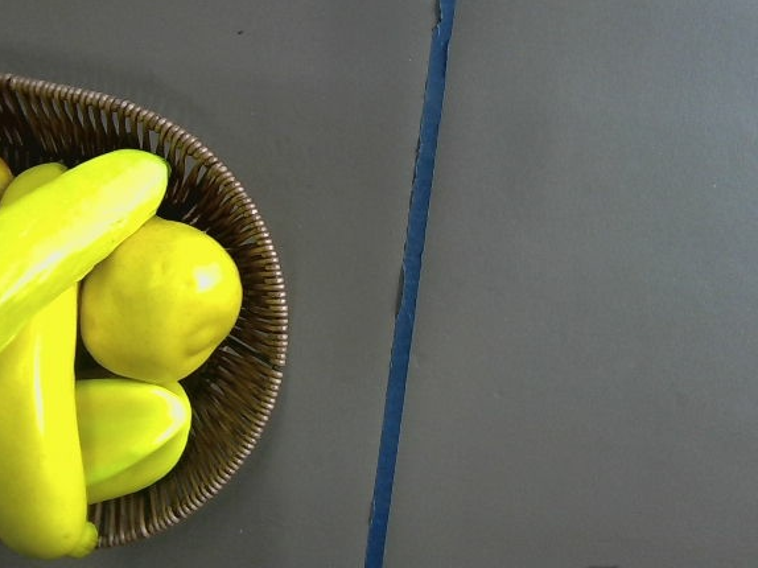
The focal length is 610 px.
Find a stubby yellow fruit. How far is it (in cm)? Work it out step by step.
Position in the image: (159, 297)
Opposite edges: (100, 364), (219, 245)
Size in pixels = sqrt((219 - 100)^2 + (364 - 245)^2) = 168 px
Real size ≈ 7.7 cm
Depth = focal length * real size / size in pixels = 610 * 7.7 / 168 = 28.0 cm
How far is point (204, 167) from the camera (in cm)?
30.2
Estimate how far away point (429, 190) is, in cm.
33.9
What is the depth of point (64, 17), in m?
0.34
